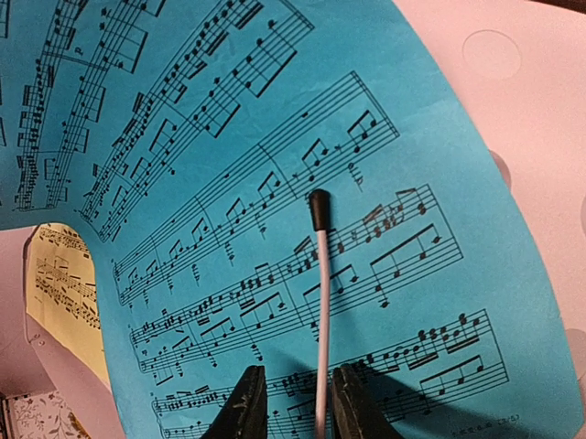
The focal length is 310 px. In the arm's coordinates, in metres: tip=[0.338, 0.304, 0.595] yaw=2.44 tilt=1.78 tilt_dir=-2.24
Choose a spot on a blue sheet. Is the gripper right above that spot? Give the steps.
Blue sheet: at (174, 128)
Going straight down, the gripper lands at: (298, 376)
Error right in the picture ≈ -0.053 m
Error up in the picture ≈ 0.027 m
Picture right, in the arm's axes = (cos(yaw), sin(yaw)) = (cos(2.44), sin(2.44)) = (-0.764, 0.645)
Picture up, in the arm's axes = (-sin(yaw), cos(yaw)) = (-0.645, -0.764)
Move = error right * picture right + error up * picture up = -0.053 * (-0.764, 0.645) + 0.027 * (-0.645, -0.764) = (0.023, -0.055) m
Target = tip + move = (0.338, 0.304) + (0.023, -0.055) = (0.361, 0.249) m
Distance to move = sqrt(0.023^2 + (-0.055)^2) = 0.060 m
Lined up (within 0.02 m)? 0.060 >= 0.02, so no
